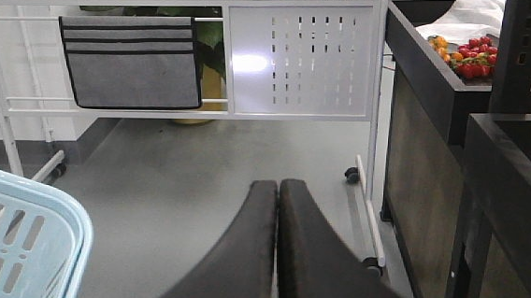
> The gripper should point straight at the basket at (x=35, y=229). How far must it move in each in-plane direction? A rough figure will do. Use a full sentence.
To point right at the basket at (x=35, y=229), I need to shift 21 centimeters to the left and 19 centimeters down.
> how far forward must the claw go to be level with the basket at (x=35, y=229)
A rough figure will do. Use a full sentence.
The forward offset of the basket at (x=35, y=229) from the gripper's fingertips along the gripper's pointing direction is 25 centimeters.
